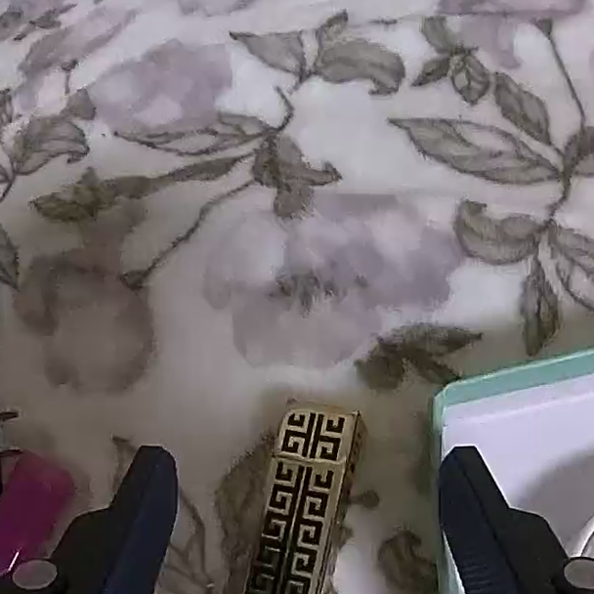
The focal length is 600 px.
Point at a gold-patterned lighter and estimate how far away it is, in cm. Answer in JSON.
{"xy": [294, 564], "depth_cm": 13.9}
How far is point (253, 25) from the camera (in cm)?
24.4
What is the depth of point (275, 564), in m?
0.14
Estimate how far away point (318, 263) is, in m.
0.19
